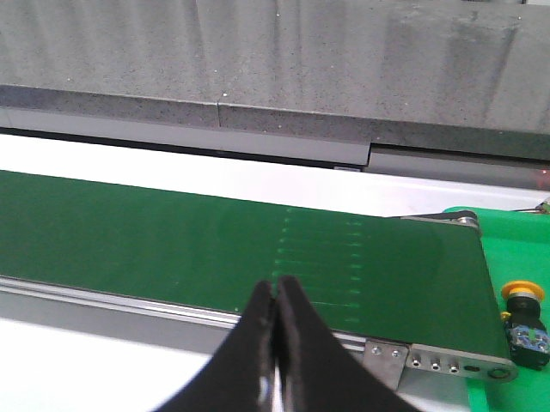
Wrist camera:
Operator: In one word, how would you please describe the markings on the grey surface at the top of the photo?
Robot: Speckled
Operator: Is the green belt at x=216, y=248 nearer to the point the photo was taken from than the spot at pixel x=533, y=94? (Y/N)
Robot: Y
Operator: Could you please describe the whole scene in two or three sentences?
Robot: A green conveyor belt in a metal frame runs across a white surface, with a grey stone-like surface behind it. At the right edge there is a bright green area with a small black item topped by an orange ring. The dark, blurred tip of the gripper reaches up from the bottom of the view.
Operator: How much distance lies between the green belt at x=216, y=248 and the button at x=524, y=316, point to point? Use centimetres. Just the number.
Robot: 30.0
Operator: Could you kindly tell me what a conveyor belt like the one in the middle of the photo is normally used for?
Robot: It is normally used to carry items from one place to another.
